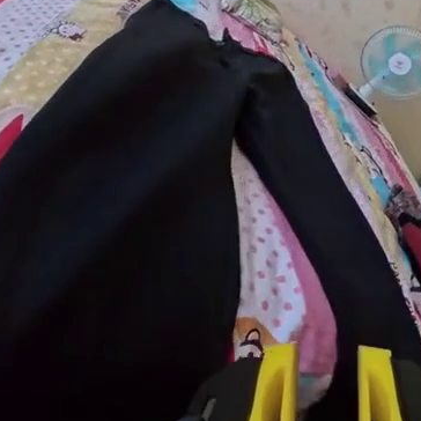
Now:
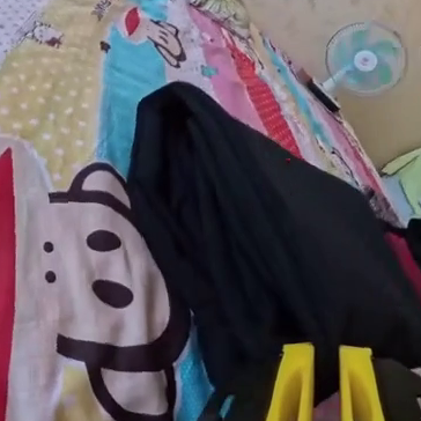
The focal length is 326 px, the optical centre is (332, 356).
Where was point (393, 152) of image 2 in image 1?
out of view
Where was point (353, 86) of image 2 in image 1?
[390, 91]
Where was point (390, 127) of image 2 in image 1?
out of view
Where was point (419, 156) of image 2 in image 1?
out of view
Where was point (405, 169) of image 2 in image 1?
out of view
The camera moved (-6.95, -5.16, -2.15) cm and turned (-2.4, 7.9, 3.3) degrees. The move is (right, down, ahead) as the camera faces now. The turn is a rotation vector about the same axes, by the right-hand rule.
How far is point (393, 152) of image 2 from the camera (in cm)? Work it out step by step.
Match in image 1: out of view, so can't triangulate
Depth by eye ≈ 195.5 cm
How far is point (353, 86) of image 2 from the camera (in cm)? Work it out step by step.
Match in image 1: (390, 91)
Lens distortion: too large to triangulate
Depth by eye ≈ 115.9 cm
